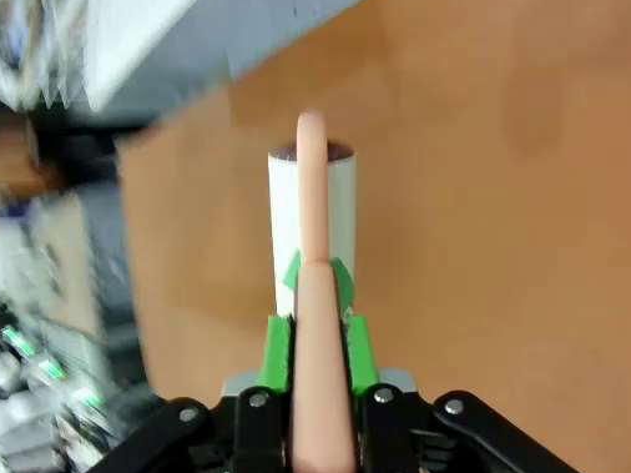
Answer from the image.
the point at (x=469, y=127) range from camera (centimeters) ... 42.3
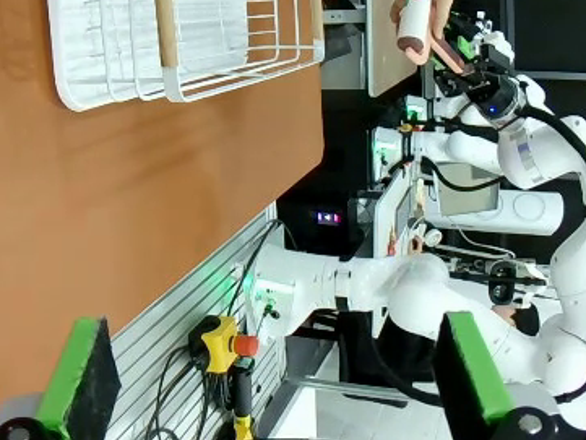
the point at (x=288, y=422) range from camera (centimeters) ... 132.4
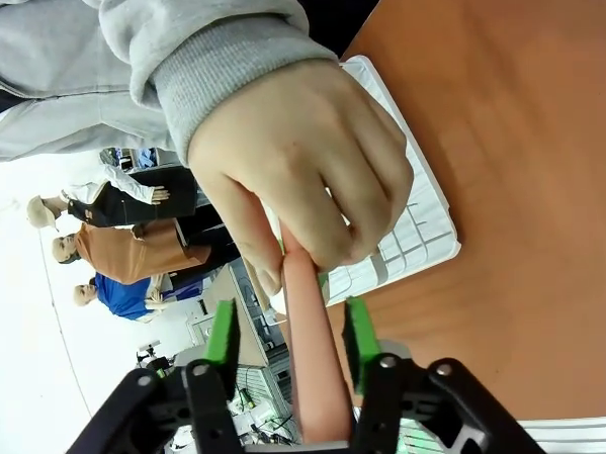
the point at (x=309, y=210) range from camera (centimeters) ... 18.2
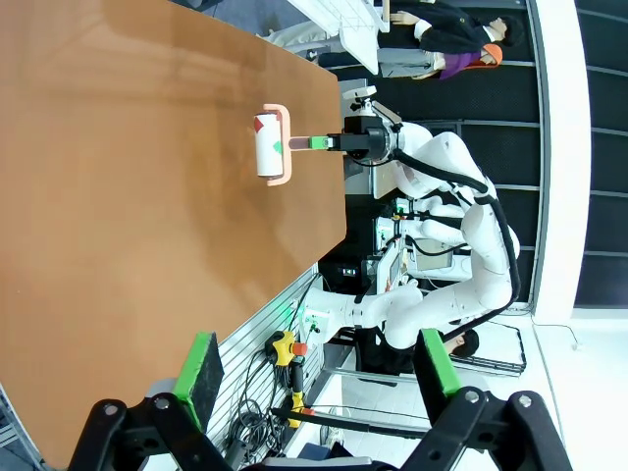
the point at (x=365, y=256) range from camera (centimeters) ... 250.4
